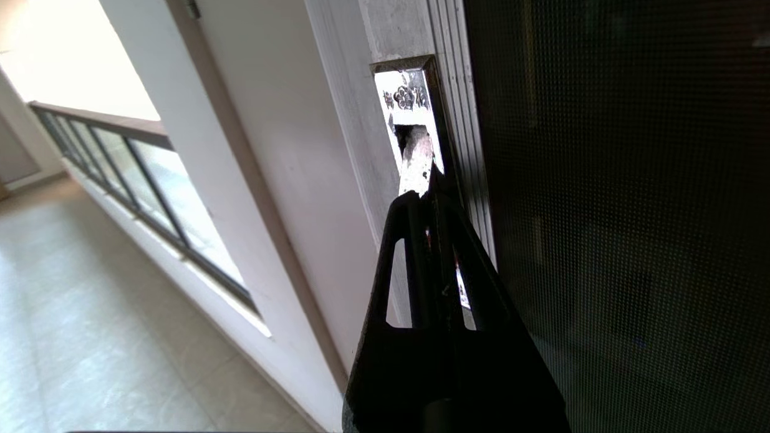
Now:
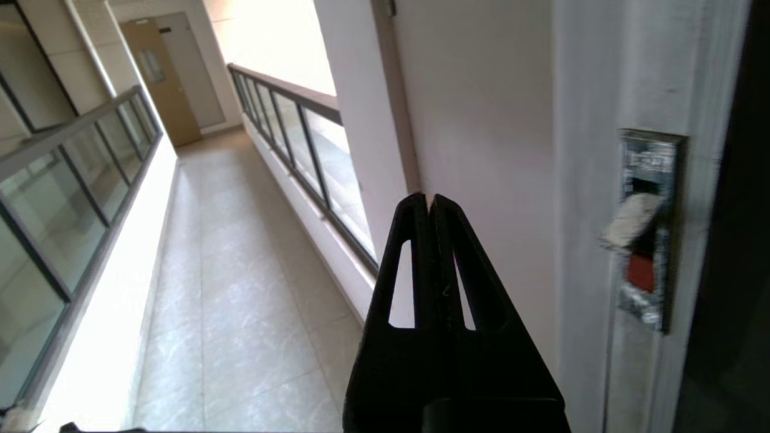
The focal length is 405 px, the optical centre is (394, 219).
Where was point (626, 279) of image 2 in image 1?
hidden
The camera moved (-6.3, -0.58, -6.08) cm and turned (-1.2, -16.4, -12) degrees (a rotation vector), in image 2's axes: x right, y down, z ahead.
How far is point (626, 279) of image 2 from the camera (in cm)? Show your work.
Match in image 1: hidden, so can't triangulate
Depth by eye ≈ 18.5 cm
